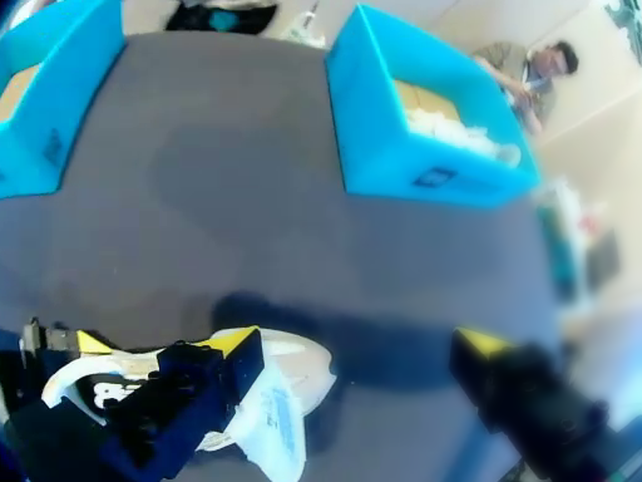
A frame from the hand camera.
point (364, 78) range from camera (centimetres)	29.4
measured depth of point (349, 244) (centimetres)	33.6
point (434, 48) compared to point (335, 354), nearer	point (335, 354)
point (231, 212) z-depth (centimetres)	29.1
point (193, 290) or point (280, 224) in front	point (193, 290)
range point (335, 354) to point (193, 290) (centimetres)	17.4
